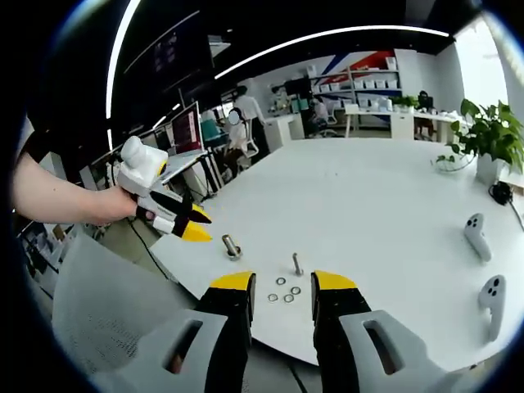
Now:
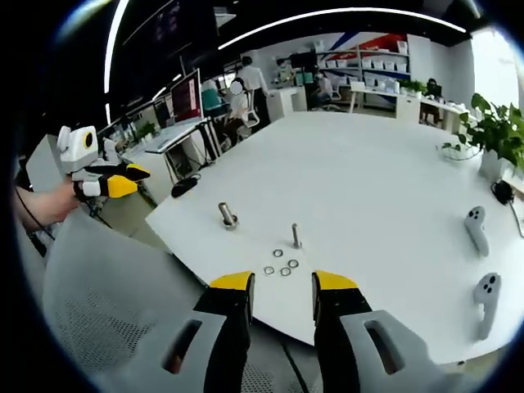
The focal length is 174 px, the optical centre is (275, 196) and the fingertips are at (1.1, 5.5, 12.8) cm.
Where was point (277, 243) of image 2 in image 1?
[279, 272]
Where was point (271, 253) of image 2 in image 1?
[274, 281]
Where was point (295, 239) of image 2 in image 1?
[297, 267]
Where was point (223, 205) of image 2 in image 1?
[226, 237]
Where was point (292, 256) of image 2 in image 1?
[295, 283]
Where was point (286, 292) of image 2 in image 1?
[290, 318]
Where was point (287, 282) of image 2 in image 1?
[291, 307]
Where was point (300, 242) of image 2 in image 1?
[301, 270]
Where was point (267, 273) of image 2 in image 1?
[271, 300]
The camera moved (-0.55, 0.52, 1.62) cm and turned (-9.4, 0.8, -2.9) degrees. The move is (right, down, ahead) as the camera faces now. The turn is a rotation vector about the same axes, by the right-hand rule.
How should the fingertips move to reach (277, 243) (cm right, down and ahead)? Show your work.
Same point in image 1: (279, 272)
Lens distortion: small
Corrected for the turn = (279, 272) rotated by (9.4, -0.8, 2.9) degrees = (273, 240)
Disparity in x = 273 - 277 = -4 px, too small to triangulate
Depth: about 32.6 cm
Right of the camera: about 0.2 cm
Down from the camera: about 9.1 cm
Offset = (right, down, depth) - fingertips = (0.2, 9.1, 32.6) - (1.1, 5.5, 12.8) = (-0.9, 3.6, 19.8) cm
Is that point where the fingertips would close? no
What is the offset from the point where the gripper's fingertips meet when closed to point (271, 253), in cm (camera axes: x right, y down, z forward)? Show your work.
Same point in image 1: (274, 281)
Lens distortion: small
Corrected for the turn = (274, 281) rotated by (9.4, -0.8, 2.9) degrees = (268, 248)
Disparity in y = 248 - 253 = -5 px, too small to triangulate
Depth: about 31.1 cm
Right of the camera: about -0.8 cm
Down from the camera: about 10.6 cm
Offset = (right, down, depth) - fingertips = (-0.8, 10.6, 31.1) - (1.1, 5.5, 12.8) = (-1.9, 5.1, 18.3) cm
Is that point where the fingertips would close? no
